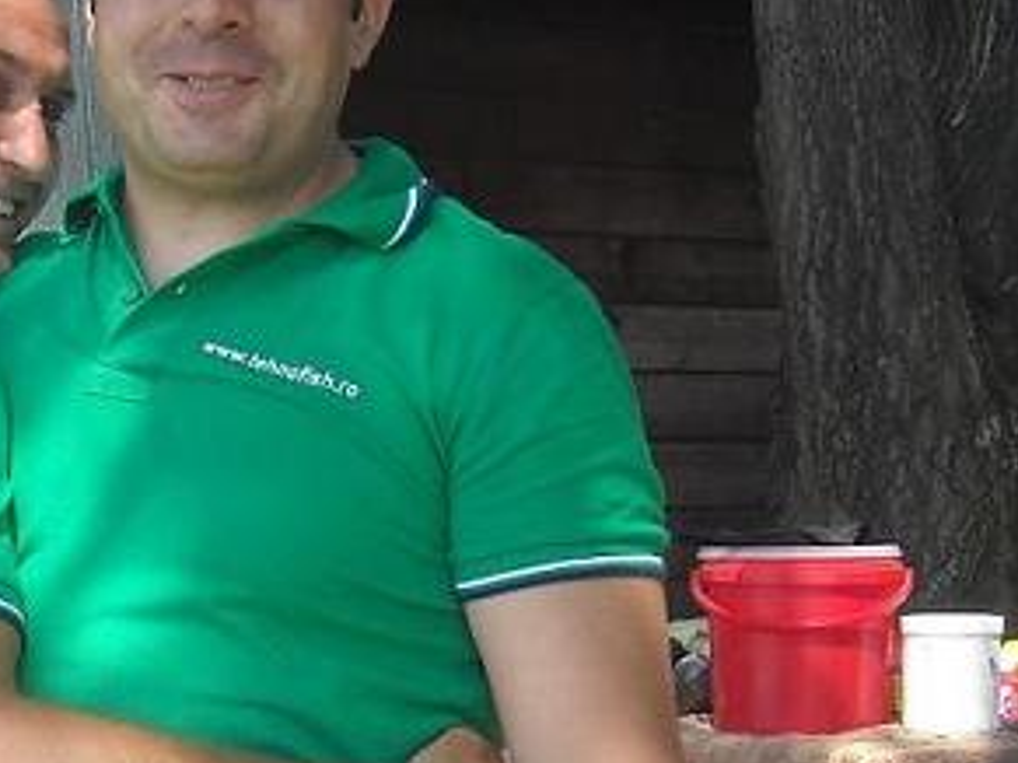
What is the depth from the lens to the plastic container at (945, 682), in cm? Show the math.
Opposite edges: (953, 611), (953, 737)
True size parallel to the image plane ≈ 16.2 cm
Size in pixels = 737 - 611 = 126 px
Focal length ≈ 3510 px
Depth = focal length × true size / size in pixels = 3510 × 16.2 / 126 = 451.3 cm
